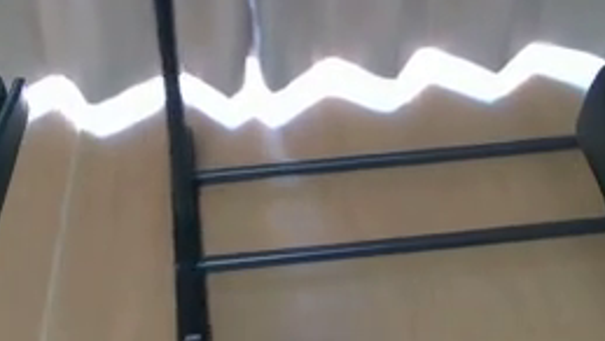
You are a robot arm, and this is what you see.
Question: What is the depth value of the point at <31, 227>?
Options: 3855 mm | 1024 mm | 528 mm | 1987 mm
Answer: 1024 mm

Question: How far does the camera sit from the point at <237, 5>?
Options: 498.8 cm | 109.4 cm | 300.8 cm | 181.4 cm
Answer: 109.4 cm

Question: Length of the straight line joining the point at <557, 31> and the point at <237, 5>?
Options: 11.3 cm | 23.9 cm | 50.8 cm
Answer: 50.8 cm

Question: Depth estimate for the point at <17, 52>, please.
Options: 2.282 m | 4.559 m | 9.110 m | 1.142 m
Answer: 1.142 m

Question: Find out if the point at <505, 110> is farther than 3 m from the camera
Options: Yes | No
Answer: No

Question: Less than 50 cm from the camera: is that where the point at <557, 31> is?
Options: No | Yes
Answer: No

